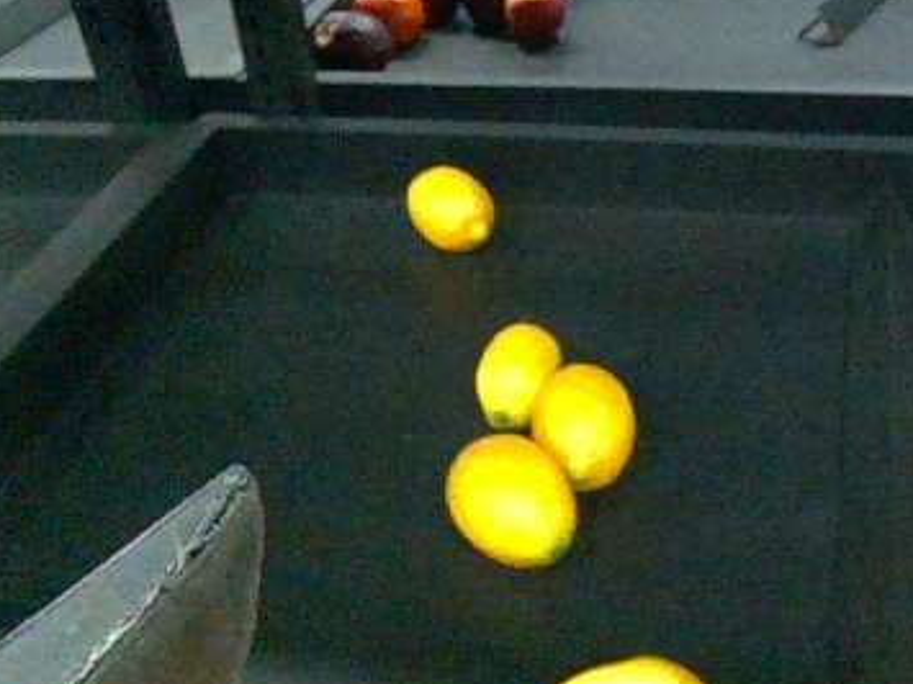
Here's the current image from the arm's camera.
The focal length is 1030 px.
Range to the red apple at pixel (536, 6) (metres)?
1.249 metres
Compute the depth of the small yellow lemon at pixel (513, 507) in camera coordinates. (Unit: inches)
23.1 inches
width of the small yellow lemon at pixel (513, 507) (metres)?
0.085 metres
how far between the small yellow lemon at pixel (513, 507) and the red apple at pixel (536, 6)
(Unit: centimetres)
81.1 centimetres
